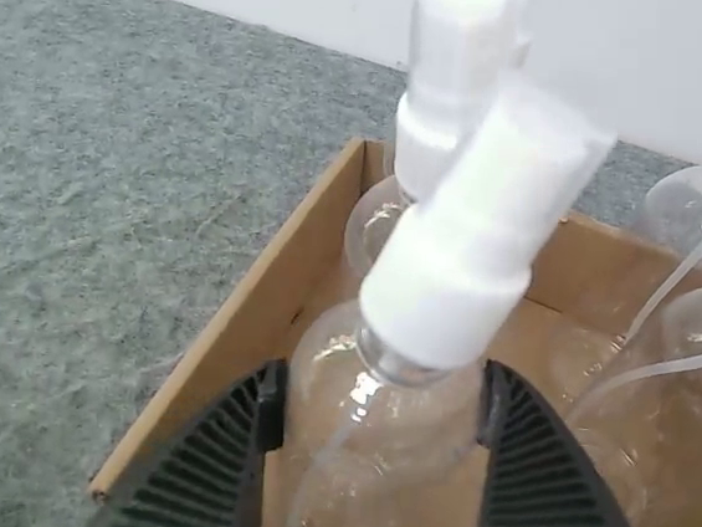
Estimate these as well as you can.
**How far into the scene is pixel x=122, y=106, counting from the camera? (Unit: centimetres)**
30.5 centimetres

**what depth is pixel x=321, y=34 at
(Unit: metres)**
0.355 metres

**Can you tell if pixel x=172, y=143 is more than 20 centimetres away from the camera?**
yes

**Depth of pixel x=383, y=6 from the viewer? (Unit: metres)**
0.328 metres

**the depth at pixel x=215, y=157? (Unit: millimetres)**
290 millimetres

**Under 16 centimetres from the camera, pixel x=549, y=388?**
no

